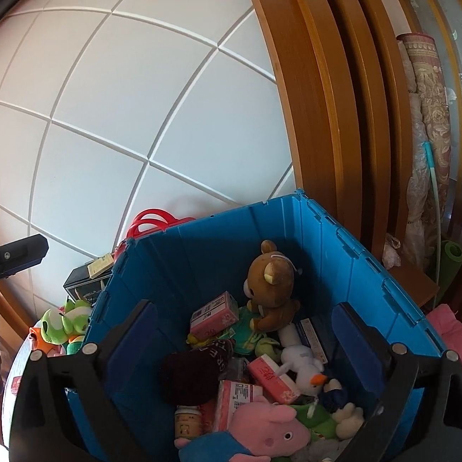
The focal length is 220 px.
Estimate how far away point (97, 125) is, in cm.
50.3
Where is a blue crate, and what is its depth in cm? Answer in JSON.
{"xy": [178, 268], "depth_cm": 51.4}
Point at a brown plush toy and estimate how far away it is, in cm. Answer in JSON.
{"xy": [269, 281], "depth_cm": 38.7}
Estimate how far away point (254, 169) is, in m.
0.694
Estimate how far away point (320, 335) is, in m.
0.448
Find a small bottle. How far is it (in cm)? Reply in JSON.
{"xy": [186, 416], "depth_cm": 28.7}
